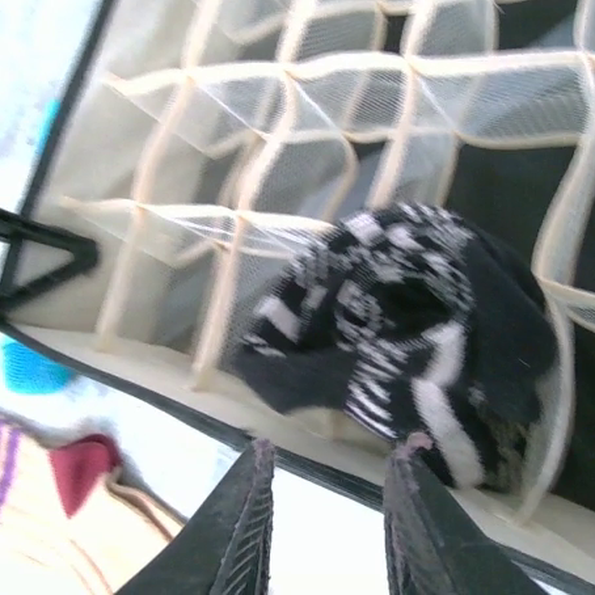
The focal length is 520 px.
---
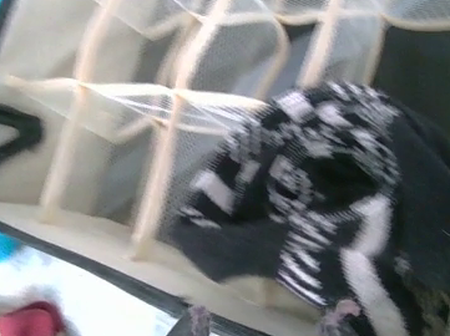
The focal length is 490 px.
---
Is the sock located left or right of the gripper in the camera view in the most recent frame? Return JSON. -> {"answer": "right"}
